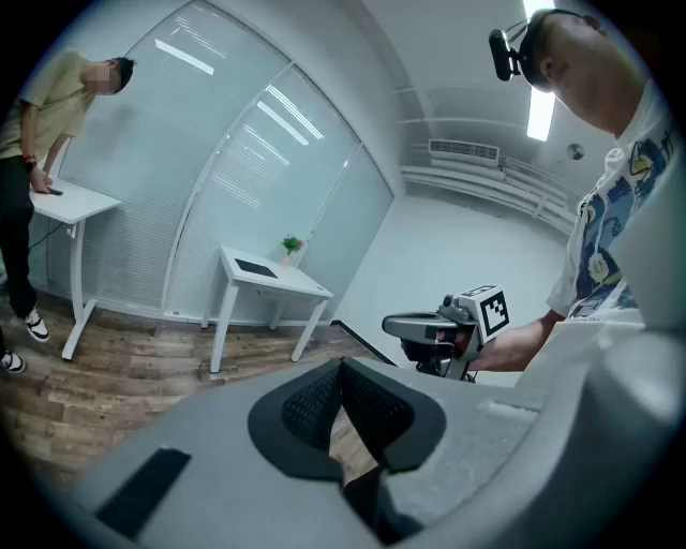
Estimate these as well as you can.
Q1. Estimate the true distance between the spot at (346, 141) and the spot at (442, 201).
(A) 339 cm (B) 189 cm (C) 606 cm
A1. (B) 189 cm

Q2. Kindly provide the distance between the spot at (458, 375) and the spot at (341, 313).
(A) 265 cm (B) 431 cm
A2. (A) 265 cm

Q3. I'm checking: the spot at (346, 141) further than 390 cm from the camera?
(A) No (B) Yes
A3. (A) No

Q4. Camera-to-spot at (284, 130) range?
(A) 72 cm (B) 109 cm
A4. (B) 109 cm

Q5. How far apart are the spot at (284, 130) and the spot at (422, 272) in real space, point to point?
(A) 246 cm (B) 51 cm (C) 146 cm (D) 87 cm
A5. (A) 246 cm

Q6. please estimate depth for the spot at (458, 375)
(A) 92 cm (B) 42 cm (C) 19 cm
A6. (C) 19 cm

